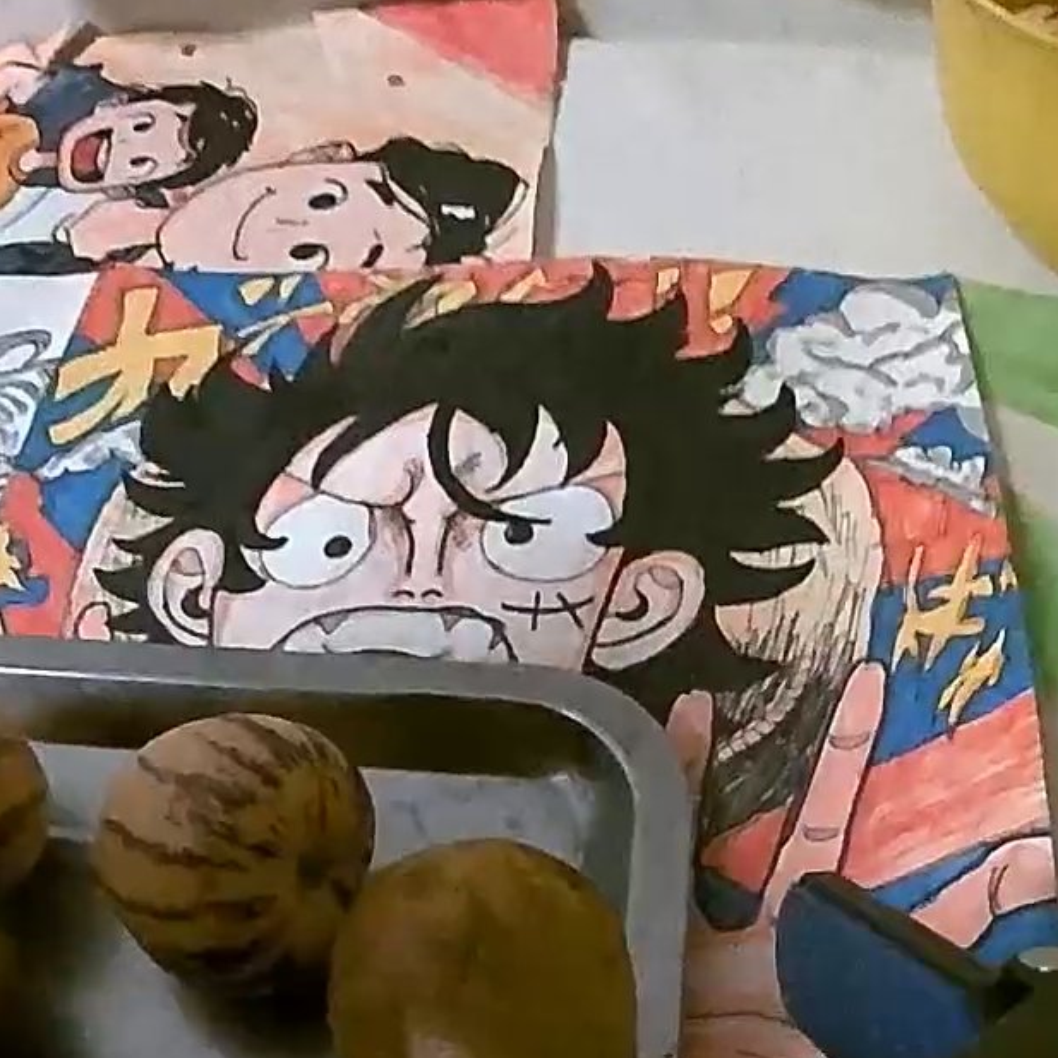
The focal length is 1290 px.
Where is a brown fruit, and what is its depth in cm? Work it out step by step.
Position in the image: (239, 830)
Endpoints: (175, 973), (286, 720)
Span in pixels = √((286 - 175)² + (973 - 720)²) = 276 px
True span ≈ 5.1 cm
Depth = focal length · true span / span in pixels = 1290 · 5.1 / 276 = 23.8 cm
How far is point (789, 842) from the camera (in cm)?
24.3
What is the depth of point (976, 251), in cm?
35.4
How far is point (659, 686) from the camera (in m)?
0.280
